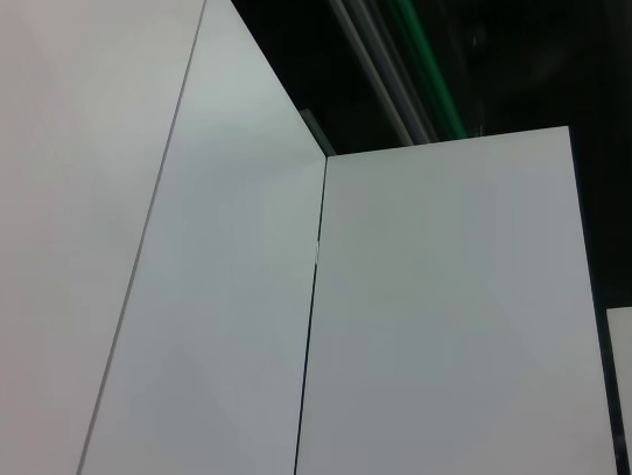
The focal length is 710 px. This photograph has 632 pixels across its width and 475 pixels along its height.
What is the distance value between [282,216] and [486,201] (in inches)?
13.35

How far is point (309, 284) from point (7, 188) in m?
0.645

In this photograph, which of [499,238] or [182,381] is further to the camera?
[499,238]

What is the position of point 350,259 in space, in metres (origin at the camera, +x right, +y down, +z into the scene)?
(0.056, 0.036, 1.149)

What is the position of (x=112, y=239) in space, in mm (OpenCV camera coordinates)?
(-182, 2, 630)

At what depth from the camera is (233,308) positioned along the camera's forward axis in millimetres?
849

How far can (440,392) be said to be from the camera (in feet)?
3.186

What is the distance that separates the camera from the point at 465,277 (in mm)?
1074

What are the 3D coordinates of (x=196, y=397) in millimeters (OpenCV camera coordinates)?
(-124, 167, 735)

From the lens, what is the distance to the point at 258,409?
0.872 m

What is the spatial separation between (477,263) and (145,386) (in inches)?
23.51

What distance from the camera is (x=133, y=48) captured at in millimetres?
699

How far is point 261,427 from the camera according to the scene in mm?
875

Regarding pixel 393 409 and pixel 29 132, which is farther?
pixel 393 409

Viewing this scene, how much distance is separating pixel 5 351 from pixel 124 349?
0.140 m

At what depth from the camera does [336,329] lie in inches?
42.13

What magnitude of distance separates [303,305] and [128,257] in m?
0.460

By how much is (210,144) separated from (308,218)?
34.0 cm

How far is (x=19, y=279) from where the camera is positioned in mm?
516

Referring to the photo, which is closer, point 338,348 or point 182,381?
point 182,381

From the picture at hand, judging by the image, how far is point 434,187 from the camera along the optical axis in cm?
120.1
